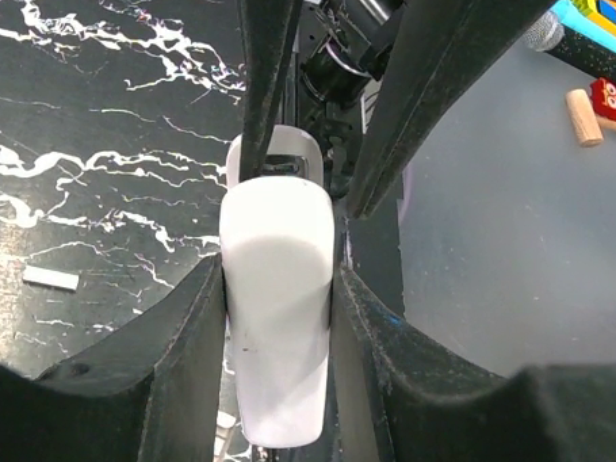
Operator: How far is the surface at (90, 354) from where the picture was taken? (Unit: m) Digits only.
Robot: 0.080
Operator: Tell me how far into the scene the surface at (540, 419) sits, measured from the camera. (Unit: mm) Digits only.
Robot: 37
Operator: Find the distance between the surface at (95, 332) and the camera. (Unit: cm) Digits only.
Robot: 37.2
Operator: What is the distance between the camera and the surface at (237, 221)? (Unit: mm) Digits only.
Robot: 127
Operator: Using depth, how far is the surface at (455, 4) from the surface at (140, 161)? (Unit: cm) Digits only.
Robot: 36.8
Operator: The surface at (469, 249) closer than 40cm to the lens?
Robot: no
